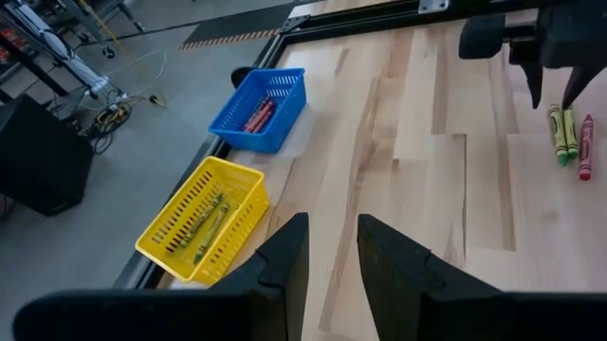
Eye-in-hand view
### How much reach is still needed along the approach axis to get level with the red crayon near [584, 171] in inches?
~7.7 in

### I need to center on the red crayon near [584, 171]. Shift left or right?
Right

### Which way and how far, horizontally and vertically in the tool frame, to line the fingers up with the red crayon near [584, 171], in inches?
10.7 in right / 1.9 in down

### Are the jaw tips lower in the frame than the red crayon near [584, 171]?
Yes

